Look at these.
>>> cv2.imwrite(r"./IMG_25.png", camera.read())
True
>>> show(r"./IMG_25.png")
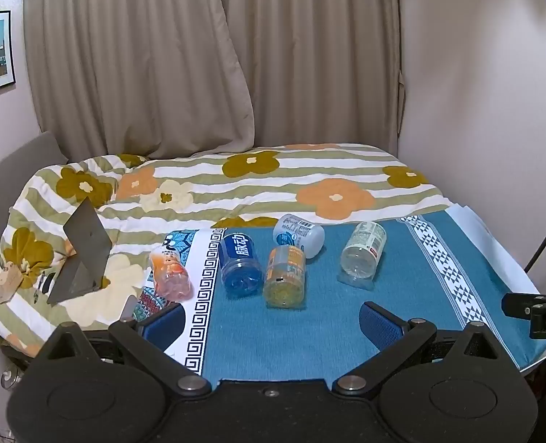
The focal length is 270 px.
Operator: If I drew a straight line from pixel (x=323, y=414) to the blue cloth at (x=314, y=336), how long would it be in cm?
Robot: Around 31.9 centimetres.
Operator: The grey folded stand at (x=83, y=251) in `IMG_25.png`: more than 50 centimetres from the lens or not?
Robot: Yes
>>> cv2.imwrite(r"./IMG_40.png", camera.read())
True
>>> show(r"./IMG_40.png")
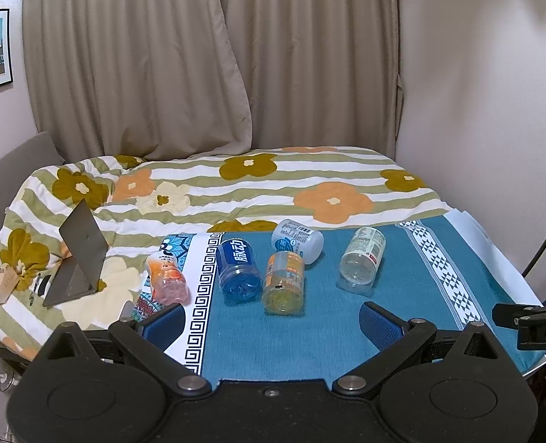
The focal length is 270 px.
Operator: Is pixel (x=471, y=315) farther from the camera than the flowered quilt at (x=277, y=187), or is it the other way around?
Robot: The flowered quilt at (x=277, y=187) is further.
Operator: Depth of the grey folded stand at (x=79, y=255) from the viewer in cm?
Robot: I'd say 60.4 centimetres.
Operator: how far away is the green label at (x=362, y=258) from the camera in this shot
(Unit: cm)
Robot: Its depth is about 39.0 centimetres.
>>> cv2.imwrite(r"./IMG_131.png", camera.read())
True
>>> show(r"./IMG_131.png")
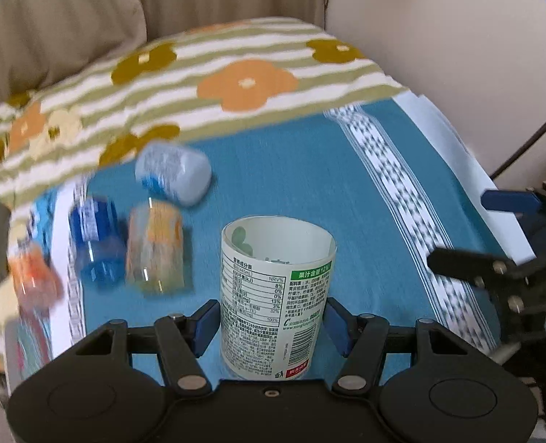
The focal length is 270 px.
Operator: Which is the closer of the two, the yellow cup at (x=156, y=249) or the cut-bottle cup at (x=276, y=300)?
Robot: The cut-bottle cup is closer to the camera.
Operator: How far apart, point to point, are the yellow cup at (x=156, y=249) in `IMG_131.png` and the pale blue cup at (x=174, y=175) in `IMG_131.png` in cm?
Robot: Roughly 8.4 centimetres in a straight line.
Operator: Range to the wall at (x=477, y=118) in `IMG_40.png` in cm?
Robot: Maybe 79.8 centimetres.
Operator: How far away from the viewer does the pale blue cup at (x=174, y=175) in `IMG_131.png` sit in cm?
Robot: Maybe 26.8 centimetres.
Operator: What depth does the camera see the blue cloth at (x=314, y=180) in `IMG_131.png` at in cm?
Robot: 33.3 centimetres or so.
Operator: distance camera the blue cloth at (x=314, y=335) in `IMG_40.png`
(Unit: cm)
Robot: Approximately 34.8 centimetres.
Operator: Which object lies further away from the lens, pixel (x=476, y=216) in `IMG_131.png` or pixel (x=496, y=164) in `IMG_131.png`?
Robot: The more distant is pixel (x=496, y=164) in `IMG_131.png`.
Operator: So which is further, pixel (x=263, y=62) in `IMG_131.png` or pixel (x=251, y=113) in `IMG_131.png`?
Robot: Farther: pixel (x=263, y=62) in `IMG_131.png`
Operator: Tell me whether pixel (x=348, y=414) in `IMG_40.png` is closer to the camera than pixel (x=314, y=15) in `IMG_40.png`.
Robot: Yes
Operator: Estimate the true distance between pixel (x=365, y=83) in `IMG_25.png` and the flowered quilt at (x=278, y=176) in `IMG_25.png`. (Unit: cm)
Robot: Close to 84.6 centimetres.
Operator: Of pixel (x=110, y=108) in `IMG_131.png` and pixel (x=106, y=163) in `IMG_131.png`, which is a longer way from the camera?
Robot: Pixel (x=110, y=108) in `IMG_131.png`, it's more distant.
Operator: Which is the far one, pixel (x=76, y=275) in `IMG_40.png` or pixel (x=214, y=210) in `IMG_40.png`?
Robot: I'd go with pixel (x=214, y=210) in `IMG_40.png`.
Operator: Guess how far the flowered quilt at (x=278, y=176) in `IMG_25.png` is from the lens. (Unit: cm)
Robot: 111.6 centimetres or so.
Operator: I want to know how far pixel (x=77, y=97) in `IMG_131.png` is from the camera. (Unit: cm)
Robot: Around 73.9 centimetres.
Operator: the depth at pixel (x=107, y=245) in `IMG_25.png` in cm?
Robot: It's about 81.5 centimetres away.
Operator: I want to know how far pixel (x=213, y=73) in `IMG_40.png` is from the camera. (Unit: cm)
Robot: 120.5 centimetres.
